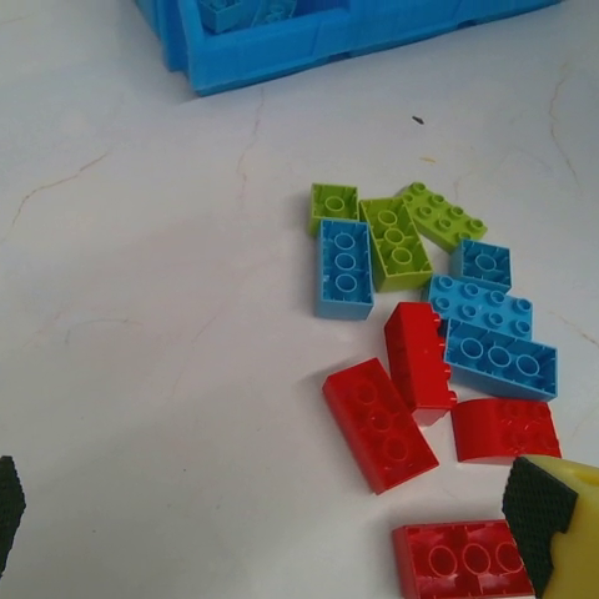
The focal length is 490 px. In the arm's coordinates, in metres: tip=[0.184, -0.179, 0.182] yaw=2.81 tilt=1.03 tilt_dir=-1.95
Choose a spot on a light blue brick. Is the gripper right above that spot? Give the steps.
Light blue brick: at (502, 312)
Going straight down, the gripper lands at: (234, 562)
Offset right in the image ≈ 0.160 m
Offset up in the image ≈ 0.132 m
Image right, in the arm's axes = (cos(yaw), sin(yaw)) = (cos(2.81), sin(2.81)) = (-0.946, 0.326)
Image up, in the arm's axes = (-sin(yaw), cos(yaw)) = (-0.326, -0.946)
Move = offset right × image right + offset up × image up = 0.160 × (-0.946, 0.326) + 0.132 × (-0.326, -0.946) = (-0.194, -0.073) m
Goal = tip + move = (0.184, -0.179) + (-0.194, -0.073) = (-0.010, -0.252) m
Length of the move = √((-0.194)² + (-0.073)²) = 0.207 m
Lined up (within 0.02 m)? 0.207 ≥ 0.02, so no
